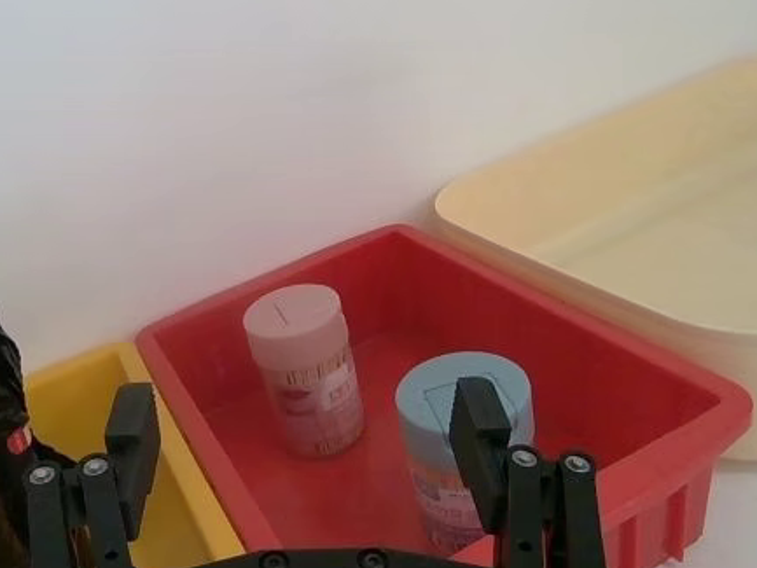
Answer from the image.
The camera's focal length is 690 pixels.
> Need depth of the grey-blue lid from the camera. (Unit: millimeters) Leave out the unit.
266
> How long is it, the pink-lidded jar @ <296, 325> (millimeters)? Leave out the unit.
93
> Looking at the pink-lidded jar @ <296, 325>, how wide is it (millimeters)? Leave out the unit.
46
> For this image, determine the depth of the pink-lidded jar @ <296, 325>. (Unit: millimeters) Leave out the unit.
334
